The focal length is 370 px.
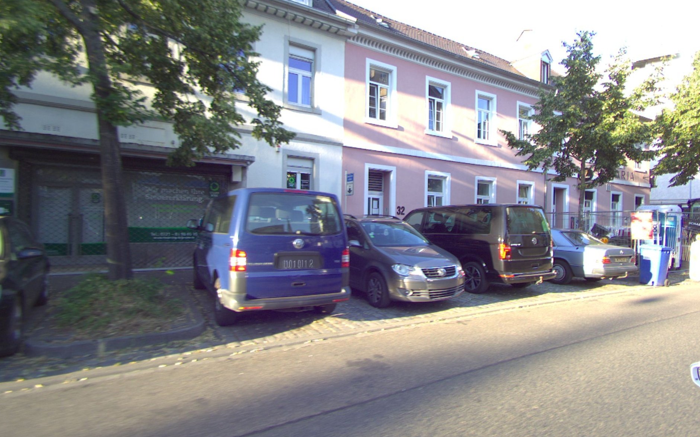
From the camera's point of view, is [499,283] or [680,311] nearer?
[680,311]

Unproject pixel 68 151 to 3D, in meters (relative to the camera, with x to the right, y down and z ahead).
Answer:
(-7.16, -1.63, 9.40)

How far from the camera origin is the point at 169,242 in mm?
10585

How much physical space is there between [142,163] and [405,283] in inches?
320

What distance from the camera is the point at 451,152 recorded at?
16.1m

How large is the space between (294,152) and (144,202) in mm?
4813

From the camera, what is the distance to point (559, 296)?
7.72 m

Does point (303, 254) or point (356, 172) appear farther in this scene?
point (356, 172)

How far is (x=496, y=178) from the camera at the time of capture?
1757 centimetres

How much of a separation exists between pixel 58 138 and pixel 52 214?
2743 millimetres

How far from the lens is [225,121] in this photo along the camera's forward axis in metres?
6.91

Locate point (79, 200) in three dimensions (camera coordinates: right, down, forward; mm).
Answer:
(-7502, -473, 10227)

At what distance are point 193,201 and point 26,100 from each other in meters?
4.54

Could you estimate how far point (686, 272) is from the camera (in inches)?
426

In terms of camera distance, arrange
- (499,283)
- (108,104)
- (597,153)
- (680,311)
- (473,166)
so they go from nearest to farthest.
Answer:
(108,104) < (680,311) < (499,283) < (597,153) < (473,166)

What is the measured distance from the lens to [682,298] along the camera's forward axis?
7651 millimetres

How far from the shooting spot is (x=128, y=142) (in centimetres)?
884

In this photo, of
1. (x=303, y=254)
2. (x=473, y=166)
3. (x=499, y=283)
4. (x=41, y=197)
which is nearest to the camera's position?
(x=303, y=254)

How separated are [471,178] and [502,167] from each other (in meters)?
2.27

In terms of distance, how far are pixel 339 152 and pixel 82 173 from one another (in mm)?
7758

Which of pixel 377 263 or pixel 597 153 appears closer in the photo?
pixel 377 263

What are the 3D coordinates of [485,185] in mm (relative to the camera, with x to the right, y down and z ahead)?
(6534, -1540, 17528)

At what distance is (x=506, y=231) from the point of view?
298 inches
